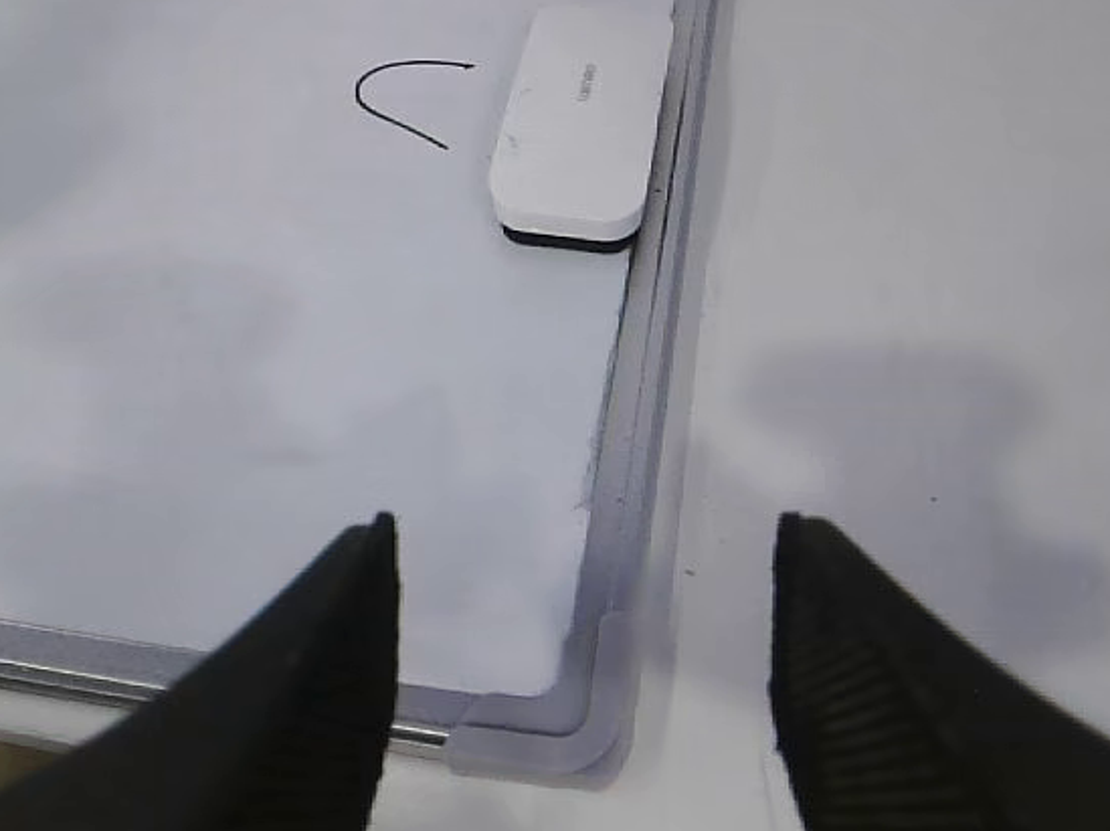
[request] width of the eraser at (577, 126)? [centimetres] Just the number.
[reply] 6.1
